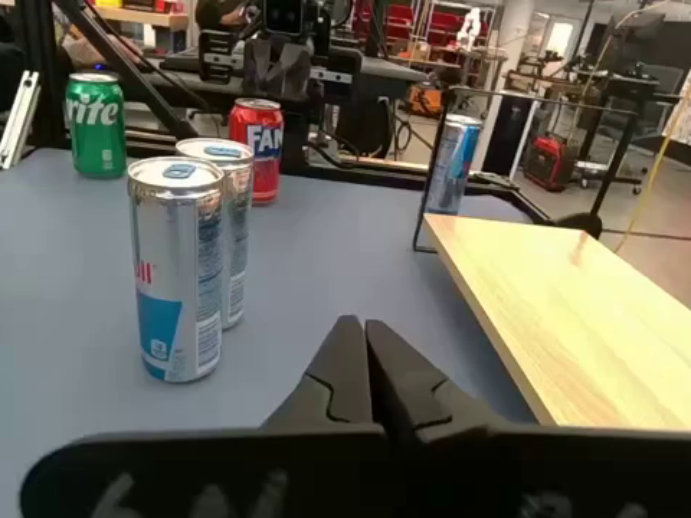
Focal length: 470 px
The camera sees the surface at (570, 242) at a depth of 20.8 inches.
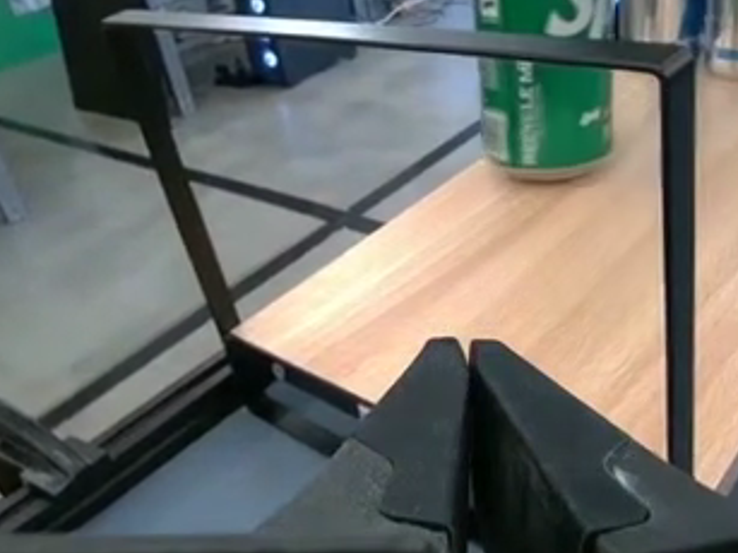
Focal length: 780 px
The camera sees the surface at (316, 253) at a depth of 81.2 inches.
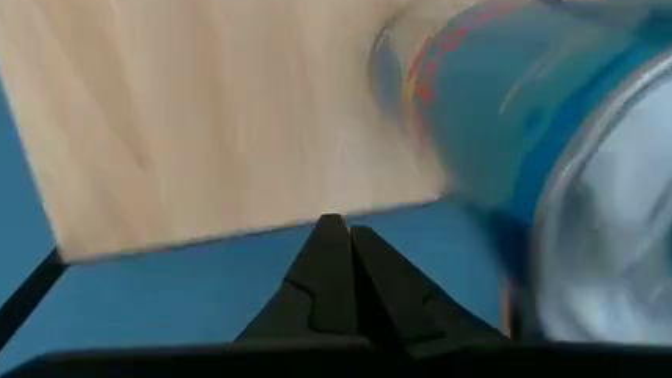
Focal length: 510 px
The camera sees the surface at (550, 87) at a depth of 3.3 inches.
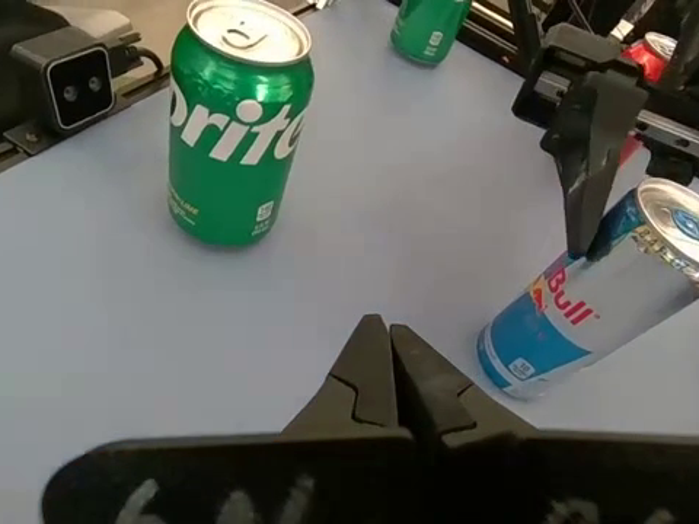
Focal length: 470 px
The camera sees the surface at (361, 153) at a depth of 15.0 inches.
